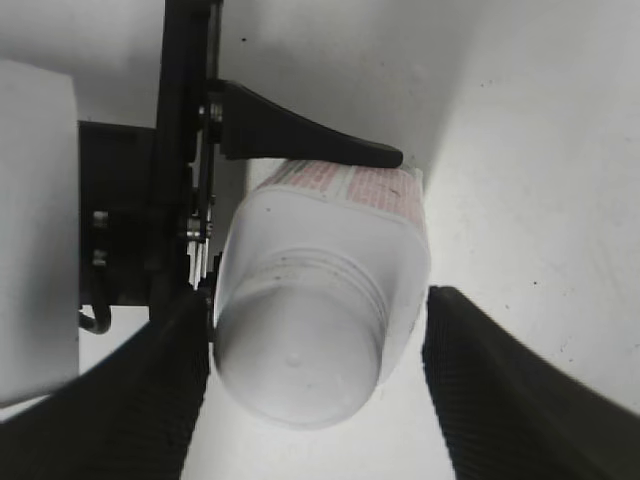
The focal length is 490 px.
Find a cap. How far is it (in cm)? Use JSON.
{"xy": [297, 366], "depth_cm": 11.0}
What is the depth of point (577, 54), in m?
0.19
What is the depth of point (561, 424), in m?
0.07
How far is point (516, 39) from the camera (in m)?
0.19
